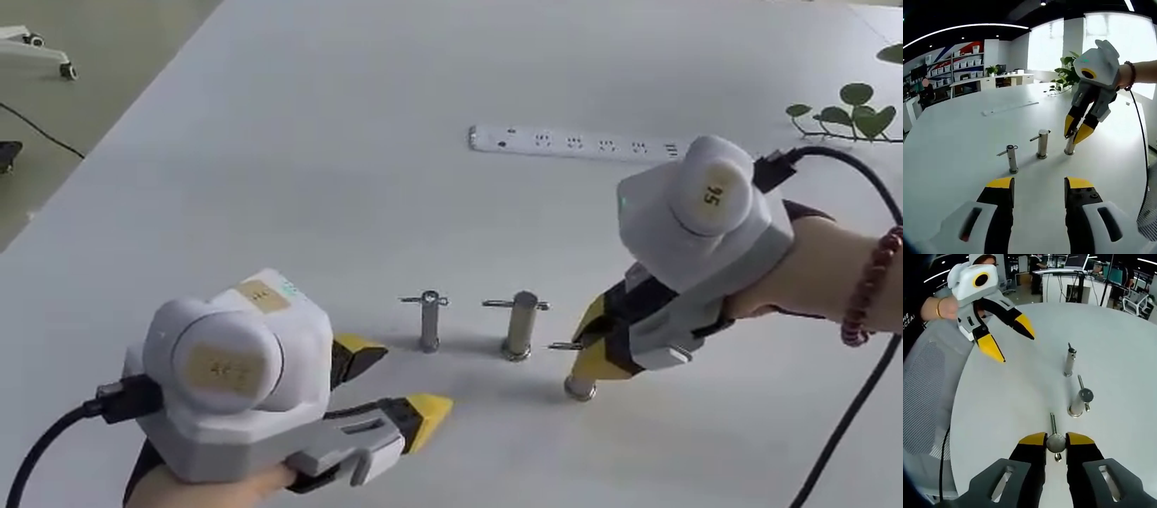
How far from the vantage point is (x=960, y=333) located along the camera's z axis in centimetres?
28.0

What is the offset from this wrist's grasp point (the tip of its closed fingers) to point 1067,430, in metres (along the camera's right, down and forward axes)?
(0.029, 0.014, 0.036)

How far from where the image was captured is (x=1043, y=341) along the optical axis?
269 mm

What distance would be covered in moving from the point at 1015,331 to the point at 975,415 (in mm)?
250

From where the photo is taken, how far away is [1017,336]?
29.6 cm

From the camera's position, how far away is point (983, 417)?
0.19 m

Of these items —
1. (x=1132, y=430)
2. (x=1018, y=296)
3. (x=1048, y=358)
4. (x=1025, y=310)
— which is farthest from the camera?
(x=1018, y=296)

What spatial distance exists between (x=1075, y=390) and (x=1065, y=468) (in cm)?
13.5

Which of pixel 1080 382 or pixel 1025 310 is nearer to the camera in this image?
pixel 1080 382

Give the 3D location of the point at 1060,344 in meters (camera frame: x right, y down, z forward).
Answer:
(0.072, -0.090, 0.257)

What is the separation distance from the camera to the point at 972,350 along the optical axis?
30.5cm

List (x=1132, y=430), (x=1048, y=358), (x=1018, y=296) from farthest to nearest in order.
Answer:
(x=1018, y=296), (x=1048, y=358), (x=1132, y=430)

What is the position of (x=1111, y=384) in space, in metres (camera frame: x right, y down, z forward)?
(0.161, 0.005, 0.182)

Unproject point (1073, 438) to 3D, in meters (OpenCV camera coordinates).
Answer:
(0.038, 0.054, 0.089)

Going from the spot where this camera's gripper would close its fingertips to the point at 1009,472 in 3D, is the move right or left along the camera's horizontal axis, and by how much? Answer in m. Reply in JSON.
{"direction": "left", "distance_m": 0.043}

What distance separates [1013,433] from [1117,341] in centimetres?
35.9

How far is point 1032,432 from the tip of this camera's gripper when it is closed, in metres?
0.05

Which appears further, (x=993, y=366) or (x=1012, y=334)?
(x=1012, y=334)

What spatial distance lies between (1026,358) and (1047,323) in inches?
6.23

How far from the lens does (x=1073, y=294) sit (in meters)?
1.73

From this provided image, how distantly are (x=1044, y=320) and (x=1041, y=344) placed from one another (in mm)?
124

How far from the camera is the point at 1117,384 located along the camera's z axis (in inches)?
7.03

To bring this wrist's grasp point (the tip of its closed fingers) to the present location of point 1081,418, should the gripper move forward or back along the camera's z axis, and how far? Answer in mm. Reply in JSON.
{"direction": "forward", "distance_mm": 41}

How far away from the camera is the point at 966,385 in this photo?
23.6 cm

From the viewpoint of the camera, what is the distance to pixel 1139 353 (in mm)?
210

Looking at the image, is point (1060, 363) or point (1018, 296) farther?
point (1018, 296)

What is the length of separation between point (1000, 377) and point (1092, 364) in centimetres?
19.9
